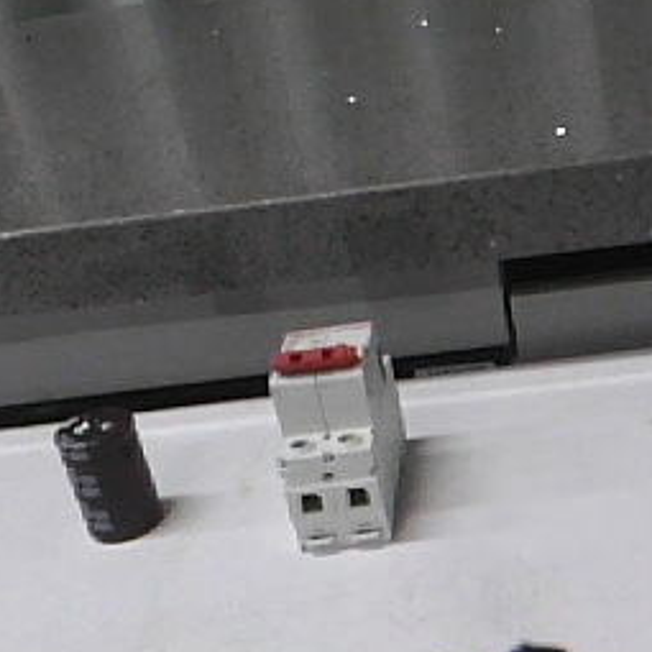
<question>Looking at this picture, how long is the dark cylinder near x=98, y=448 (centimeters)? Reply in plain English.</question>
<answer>The real-world length of the dark cylinder near x=98, y=448 comes to approximately 5.3 centimetres.</answer>
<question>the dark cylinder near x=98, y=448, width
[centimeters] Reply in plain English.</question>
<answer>To fit around the dark cylinder near x=98, y=448, the fingers should spread 2.8 centimetres.</answer>
